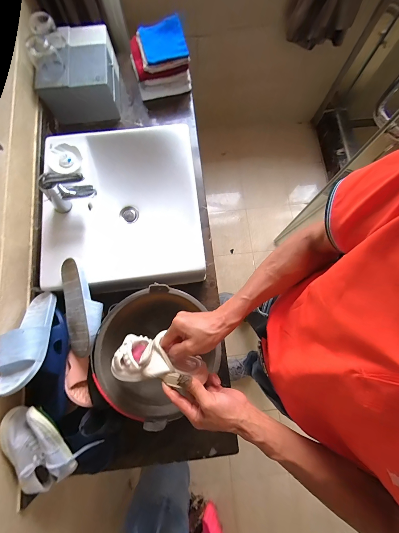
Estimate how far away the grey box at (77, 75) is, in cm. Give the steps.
Edge pixels: (76, 27), (76, 125)
Real size across the view ≈ 35.5 cm
Size in pixels = 125 - 27 = 98 px
Focal length ≈ 230 px
Depth = focal length · real size / size in pixels = 230 · 35.5 / 98 = 83.3 cm
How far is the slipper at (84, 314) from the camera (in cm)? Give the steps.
Edge pixels: (72, 258), (83, 357)
Real size across the view ≈ 25.2 cm
Size in pixels = √((83 - 72)² + (357 - 258)²) = 100 px
Depth = focal length · real size / size in pixels = 230 · 25.2 / 100 = 58.0 cm
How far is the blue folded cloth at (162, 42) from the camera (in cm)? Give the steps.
Edge pixels: (142, 50), (184, 35)
Real size across the view ≈ 15.5 cm
Size in pixels = √((184 - 142)² + (50 - 35)²) = 45 px
Depth = focal length · real size / size in pixels = 230 · 15.5 / 45 = 79.2 cm
